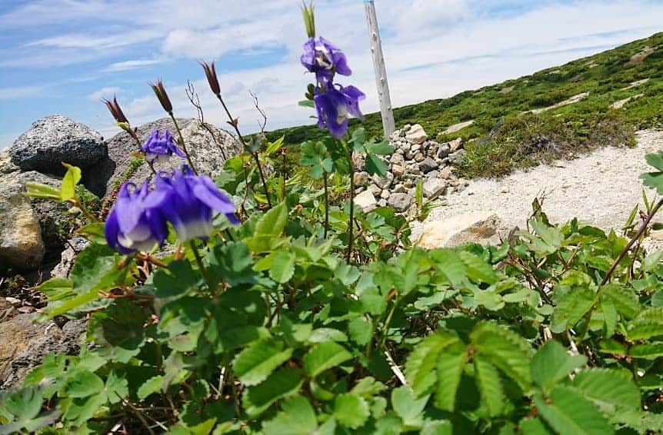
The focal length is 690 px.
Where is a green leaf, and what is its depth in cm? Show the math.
Location: (449, 375)
Opposite edges: (442, 409), (455, 343)
Size in pixels = √((455 − 442)² + (409 − 343)²) = 67 px
True size ≈ 3.1 cm
Depth = focal length × true size ÷ size in pixels = 690 × 3.1 ÷ 67 = 31.9 cm
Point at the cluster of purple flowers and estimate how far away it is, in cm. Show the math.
Location: (165, 207)
Opposite edges: (105, 227), (225, 195)
Size in pixels = √((225 − 105)² + (227 − 195)²) = 124 px
True size ≈ 6.1 cm
Depth = focal length × true size ÷ size in pixels = 690 × 6.1 ÷ 124 = 33.9 cm
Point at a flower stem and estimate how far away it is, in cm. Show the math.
Location: (243, 144)
Opposite edges: (218, 94), (271, 207)
Size in pixels = √((271 − 218)² + (207 − 94)²) = 125 px
True size ≈ 9.4 cm
Depth = focal length × true size ÷ size in pixels = 690 × 9.4 ÷ 125 = 51.9 cm
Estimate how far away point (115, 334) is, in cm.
41.3
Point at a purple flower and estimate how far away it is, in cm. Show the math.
Location: (190, 203)
Opposite edges: (156, 186), (238, 223)
Size in pixels = √((238 − 156)² + (223 − 186)²) = 90 px
True size ≈ 4.4 cm
Depth = focal length × true size ÷ size in pixels = 690 × 4.4 ÷ 90 = 33.7 cm
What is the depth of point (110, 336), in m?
0.412
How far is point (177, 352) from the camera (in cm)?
39.1
